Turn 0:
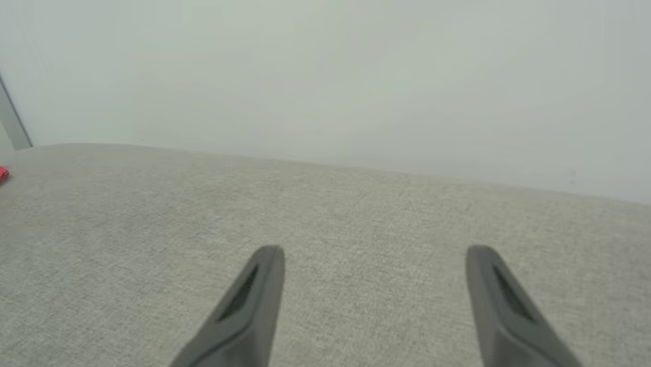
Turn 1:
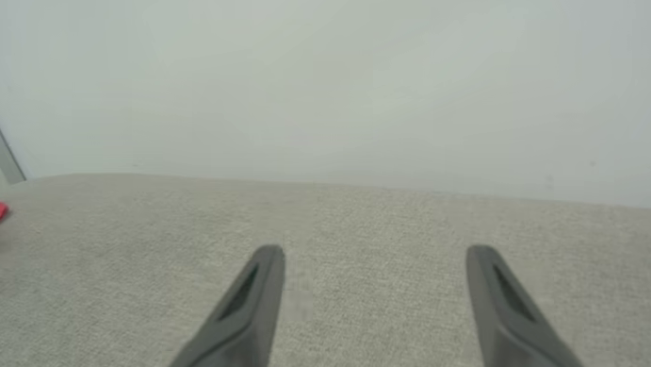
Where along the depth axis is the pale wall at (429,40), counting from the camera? roughly 19.1 inches
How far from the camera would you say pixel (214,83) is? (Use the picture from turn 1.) roughly 25.4 inches
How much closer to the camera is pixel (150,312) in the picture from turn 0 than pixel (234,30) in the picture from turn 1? 14.5 inches
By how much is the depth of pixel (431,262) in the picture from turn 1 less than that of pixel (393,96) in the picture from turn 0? 10.2 inches
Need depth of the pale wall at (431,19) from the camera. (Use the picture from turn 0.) roughly 18.5 inches
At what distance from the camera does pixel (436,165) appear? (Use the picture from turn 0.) roughly 20.7 inches
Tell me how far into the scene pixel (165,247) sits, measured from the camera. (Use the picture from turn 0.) roughly 11.4 inches
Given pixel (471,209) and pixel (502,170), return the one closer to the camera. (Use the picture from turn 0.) pixel (471,209)
